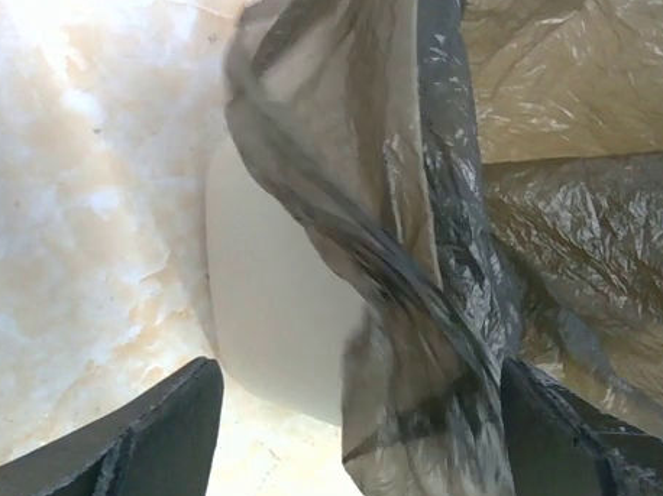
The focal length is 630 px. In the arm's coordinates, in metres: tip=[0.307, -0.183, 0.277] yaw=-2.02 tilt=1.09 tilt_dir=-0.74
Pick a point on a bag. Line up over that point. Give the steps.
Bag: pixel (430, 357)
Spot straight below the gripper: (153, 371)
Offset right in the image ~ 0.022 m
Offset up in the image ~ 0.003 m
Image right, in the arm's axes = (cos(yaw), sin(yaw)) = (cos(-2.02), sin(-2.02)) = (-0.434, -0.901)
Image up, in the arm's axes = (-sin(yaw), cos(yaw)) = (0.901, -0.434)
Move = offset right * image right + offset up * image up = 0.022 * (-0.434, -0.901) + 0.003 * (0.901, -0.434) = (-0.007, -0.021) m
New position = tip + move = (0.307, -0.183) + (-0.007, -0.021) = (0.300, -0.204) m
Distance to move = sqrt((-0.007)**2 + (-0.021)**2) = 0.022 m
Lined up before the move (within 0.02 m)? 0.022 >= 0.02, so no
